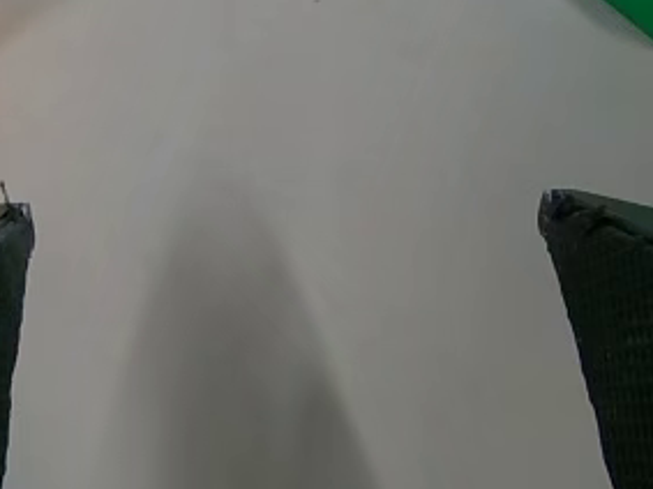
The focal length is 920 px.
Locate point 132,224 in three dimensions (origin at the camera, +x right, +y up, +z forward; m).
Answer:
(-0.032, 0.003, 0.147)

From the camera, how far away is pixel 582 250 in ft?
0.32

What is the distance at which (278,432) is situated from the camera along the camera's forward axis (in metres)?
0.13

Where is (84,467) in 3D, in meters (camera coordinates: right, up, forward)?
(-0.032, -0.030, 0.121)

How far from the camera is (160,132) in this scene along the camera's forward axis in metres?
0.16

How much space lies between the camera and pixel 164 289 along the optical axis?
5.52 inches

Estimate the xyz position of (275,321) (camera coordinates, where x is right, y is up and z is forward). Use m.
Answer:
(-0.008, -0.012, 0.141)

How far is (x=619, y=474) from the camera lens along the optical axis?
0.09 metres

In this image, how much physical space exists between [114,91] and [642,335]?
0.367 feet

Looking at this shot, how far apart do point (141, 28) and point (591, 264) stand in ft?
0.37

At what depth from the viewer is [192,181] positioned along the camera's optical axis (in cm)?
15.5

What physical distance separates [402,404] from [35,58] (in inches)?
3.70

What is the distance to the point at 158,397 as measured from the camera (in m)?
0.13

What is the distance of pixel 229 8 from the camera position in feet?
0.61

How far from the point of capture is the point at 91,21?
17.7 cm

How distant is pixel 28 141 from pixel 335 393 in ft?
0.23
